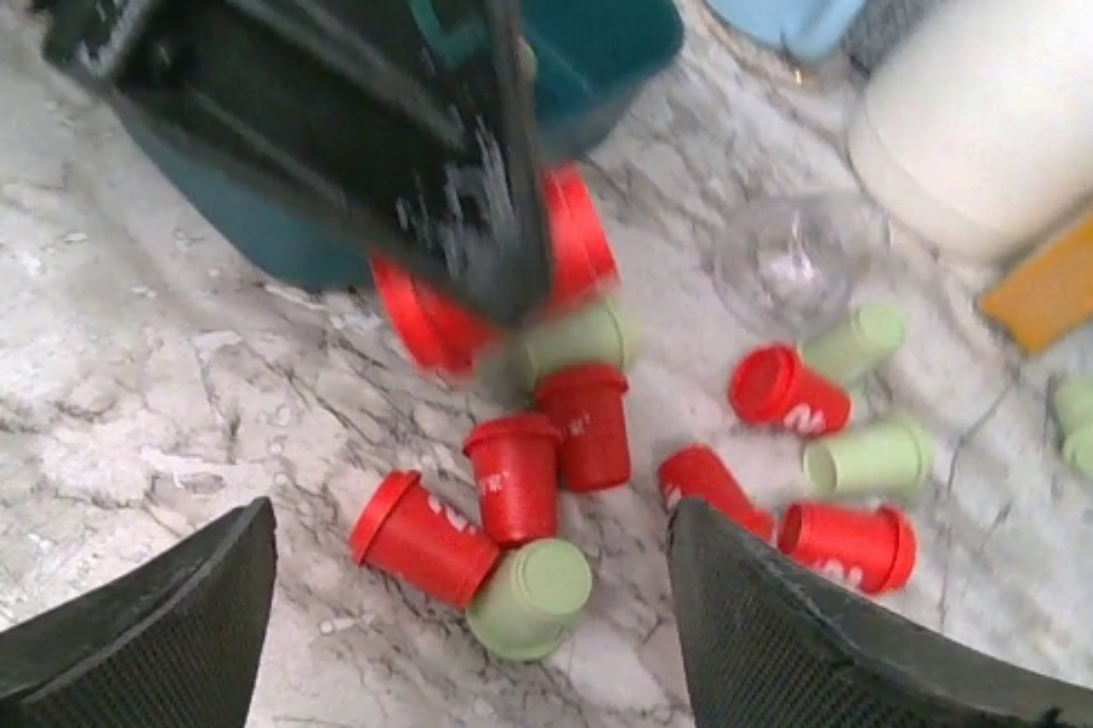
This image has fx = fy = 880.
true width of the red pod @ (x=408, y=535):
3 cm.
